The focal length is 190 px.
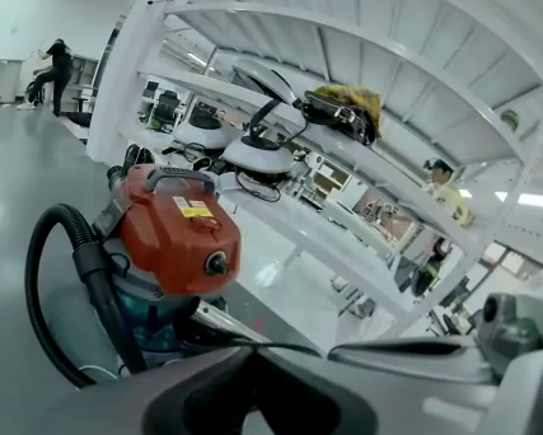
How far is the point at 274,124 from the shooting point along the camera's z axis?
1.302m

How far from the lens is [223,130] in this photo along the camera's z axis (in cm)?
101.0

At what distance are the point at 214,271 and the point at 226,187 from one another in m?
0.555

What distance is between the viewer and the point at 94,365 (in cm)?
26.6

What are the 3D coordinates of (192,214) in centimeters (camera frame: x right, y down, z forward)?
(-13.1, -0.8, 30.7)

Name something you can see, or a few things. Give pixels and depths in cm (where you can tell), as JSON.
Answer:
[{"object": "person", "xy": [55, 64]}, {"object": "vacuum cleaner", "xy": [177, 246], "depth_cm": 24.6}]

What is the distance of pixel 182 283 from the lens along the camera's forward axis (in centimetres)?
25.3

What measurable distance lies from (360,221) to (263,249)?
0.776m

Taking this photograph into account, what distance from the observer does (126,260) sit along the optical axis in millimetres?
239

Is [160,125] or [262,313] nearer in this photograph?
[262,313]

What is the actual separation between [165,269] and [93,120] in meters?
1.536

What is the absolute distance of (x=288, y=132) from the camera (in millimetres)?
1266

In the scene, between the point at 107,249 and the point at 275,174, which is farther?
the point at 275,174

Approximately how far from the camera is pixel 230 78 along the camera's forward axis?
3.277ft

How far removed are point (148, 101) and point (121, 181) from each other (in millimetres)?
6030

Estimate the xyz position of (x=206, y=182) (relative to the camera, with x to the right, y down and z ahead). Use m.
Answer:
(-0.130, -0.074, 0.380)

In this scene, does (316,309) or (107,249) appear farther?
(316,309)

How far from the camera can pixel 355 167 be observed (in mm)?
1146
